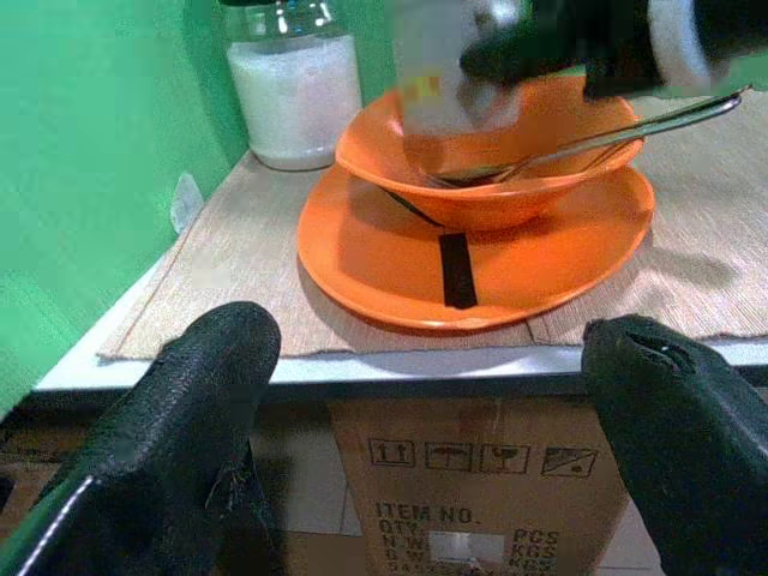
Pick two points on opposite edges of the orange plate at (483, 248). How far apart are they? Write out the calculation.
Actual size ~ 19.4 cm
Endpoints: (299, 247), (634, 249)
Size in the image = sqrt((634 - 299)**2 + (249 - 247)**2) = 335 px
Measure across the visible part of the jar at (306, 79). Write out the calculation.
Actual size ~ 10.3 cm
Endpoints: (235, 88), (357, 74)
Size in the image = sqrt((357 - 235)**2 + (88 - 74)**2) = 123 px
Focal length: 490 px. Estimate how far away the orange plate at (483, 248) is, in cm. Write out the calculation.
Depth = focal length * actual size / size in the image = 490 * 19.4 / 335 = 28.4 cm
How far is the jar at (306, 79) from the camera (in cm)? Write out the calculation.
Depth = focal length * actual size / size in the image = 490 * 10.3 / 123 = 41.0 cm
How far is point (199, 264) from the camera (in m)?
0.330
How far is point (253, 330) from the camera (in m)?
0.088
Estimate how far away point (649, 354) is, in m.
0.080
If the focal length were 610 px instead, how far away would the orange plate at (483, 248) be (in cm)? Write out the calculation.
Depth = focal length * actual size / size in the image = 610 * 19.4 / 335 = 35.3 cm
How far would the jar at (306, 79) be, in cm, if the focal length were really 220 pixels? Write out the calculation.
Depth = focal length * actual size / size in the image = 220 * 10.3 / 123 = 18.4 cm
